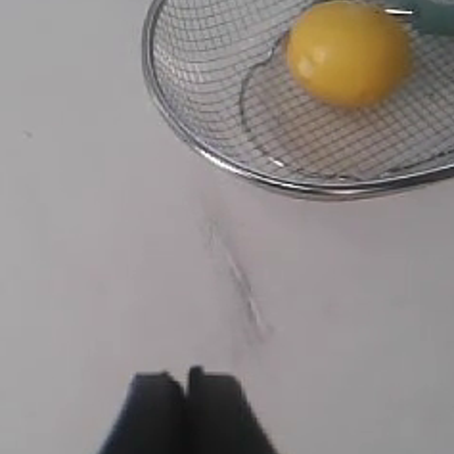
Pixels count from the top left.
1. For the smooth round lemon seen at (347, 50), is its width over 10cm? Answer yes or no.
no
2. If I'm looking through this camera, how far away is the smooth round lemon seen at (347, 50)?
I'd say 47.9cm.
